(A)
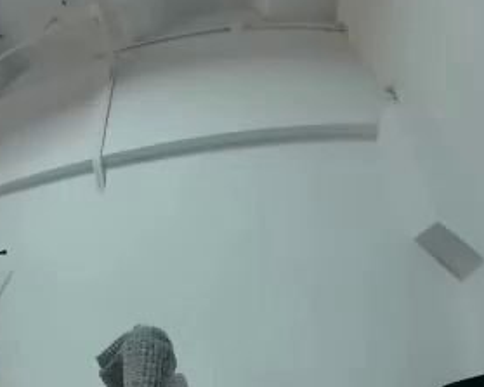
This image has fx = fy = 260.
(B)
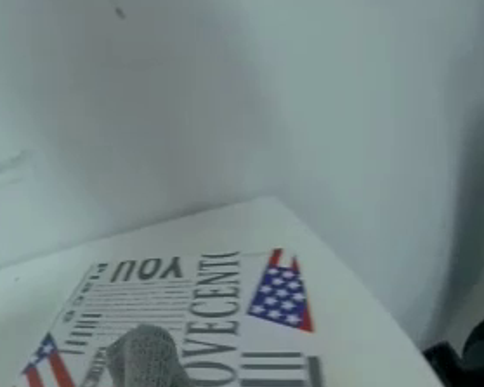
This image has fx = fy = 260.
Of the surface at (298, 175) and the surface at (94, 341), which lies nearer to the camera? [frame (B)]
The surface at (94, 341).
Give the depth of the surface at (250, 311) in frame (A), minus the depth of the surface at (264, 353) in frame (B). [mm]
690 millimeters.
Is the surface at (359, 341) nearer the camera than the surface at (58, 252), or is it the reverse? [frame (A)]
The surface at (359, 341).
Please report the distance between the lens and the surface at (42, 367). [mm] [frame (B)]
98 millimeters.
